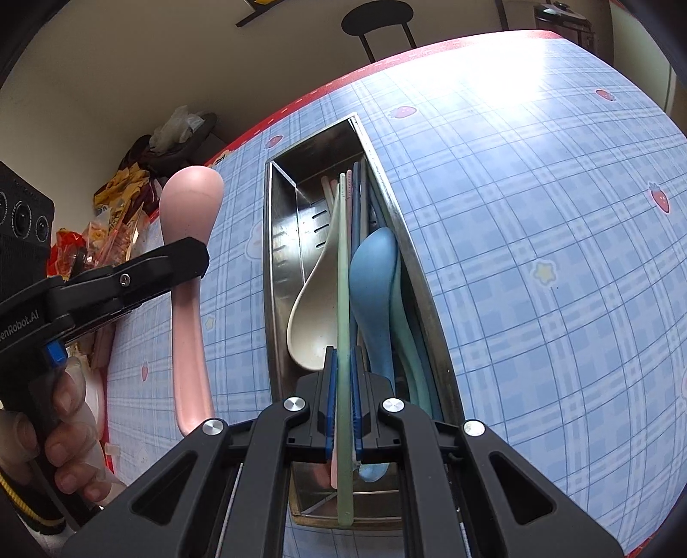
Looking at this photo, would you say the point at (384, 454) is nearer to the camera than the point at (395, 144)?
yep
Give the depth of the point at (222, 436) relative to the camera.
about 6.2 centimetres
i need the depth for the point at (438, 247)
about 16.5 centimetres
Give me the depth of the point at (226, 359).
about 21.5 centimetres
